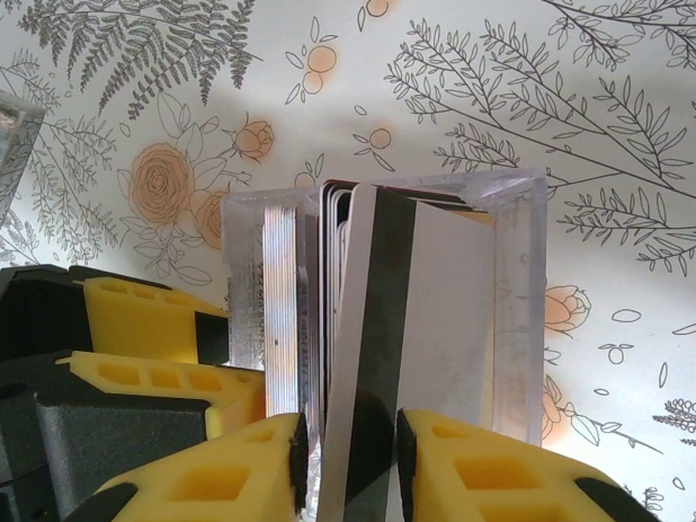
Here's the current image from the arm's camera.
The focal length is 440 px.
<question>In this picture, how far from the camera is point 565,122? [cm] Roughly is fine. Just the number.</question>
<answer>15</answer>
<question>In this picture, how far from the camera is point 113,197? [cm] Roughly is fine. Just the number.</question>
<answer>23</answer>
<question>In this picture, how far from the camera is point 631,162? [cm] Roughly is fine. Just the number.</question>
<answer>14</answer>
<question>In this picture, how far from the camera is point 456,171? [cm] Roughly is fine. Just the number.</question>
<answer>16</answer>
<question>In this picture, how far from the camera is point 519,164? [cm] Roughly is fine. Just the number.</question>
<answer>16</answer>
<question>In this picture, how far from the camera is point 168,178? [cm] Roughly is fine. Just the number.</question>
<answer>21</answer>
